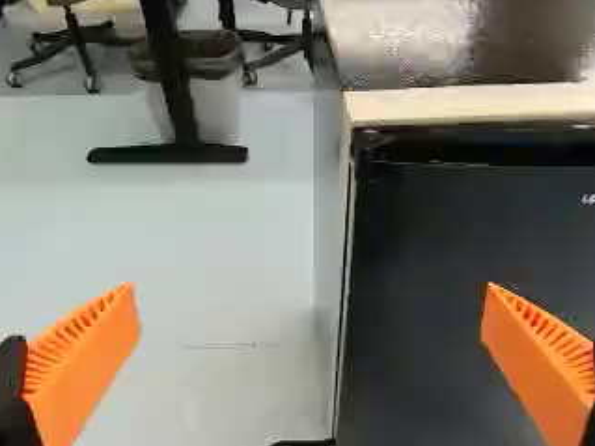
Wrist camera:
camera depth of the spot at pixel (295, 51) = 207.1 cm
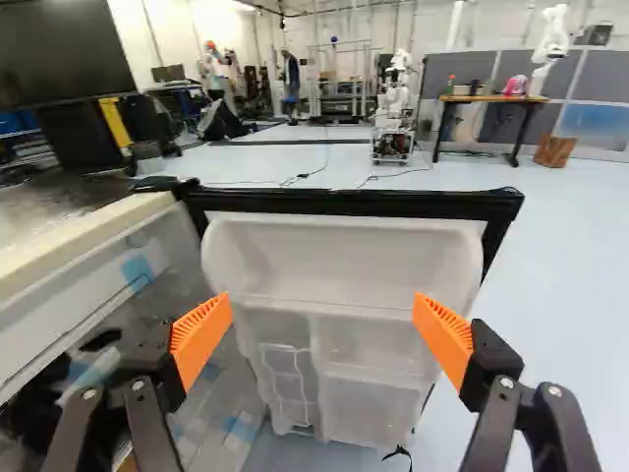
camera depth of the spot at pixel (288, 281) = 40.2 cm
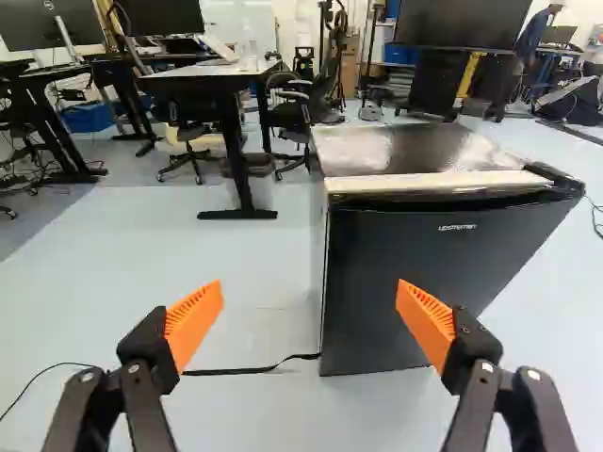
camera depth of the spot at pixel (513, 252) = 47.9 cm
